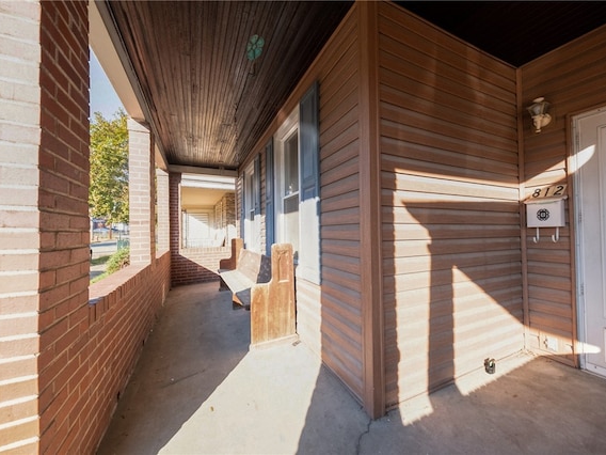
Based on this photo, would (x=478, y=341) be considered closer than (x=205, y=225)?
Yes

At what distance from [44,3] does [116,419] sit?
95.7 inches

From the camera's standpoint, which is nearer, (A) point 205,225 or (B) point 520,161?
(B) point 520,161

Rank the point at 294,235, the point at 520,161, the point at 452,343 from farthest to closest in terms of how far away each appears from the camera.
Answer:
the point at 294,235, the point at 520,161, the point at 452,343

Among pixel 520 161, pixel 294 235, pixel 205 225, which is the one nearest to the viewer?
pixel 520 161

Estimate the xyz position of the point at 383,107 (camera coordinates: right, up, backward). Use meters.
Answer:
(0.59, 0.88, -1.88)

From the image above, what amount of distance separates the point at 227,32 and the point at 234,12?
235mm

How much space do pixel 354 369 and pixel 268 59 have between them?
2.97m

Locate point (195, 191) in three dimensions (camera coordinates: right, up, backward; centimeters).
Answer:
(-409, 137, -983)

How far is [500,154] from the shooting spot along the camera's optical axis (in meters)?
2.50

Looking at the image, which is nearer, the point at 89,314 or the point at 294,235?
the point at 89,314

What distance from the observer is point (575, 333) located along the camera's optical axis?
7.59 feet

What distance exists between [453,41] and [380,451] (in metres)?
3.18

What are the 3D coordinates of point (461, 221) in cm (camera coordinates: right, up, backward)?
(140, 5, -224)

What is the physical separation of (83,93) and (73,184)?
1.85 feet

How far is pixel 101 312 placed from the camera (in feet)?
5.58

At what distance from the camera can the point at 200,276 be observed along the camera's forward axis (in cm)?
665

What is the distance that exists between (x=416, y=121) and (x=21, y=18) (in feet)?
7.35

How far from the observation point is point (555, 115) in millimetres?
2425

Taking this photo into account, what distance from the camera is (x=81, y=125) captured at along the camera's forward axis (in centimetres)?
142

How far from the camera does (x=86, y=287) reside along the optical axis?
4.74 ft

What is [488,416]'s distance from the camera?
180 centimetres

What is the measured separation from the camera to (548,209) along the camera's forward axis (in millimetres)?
2399
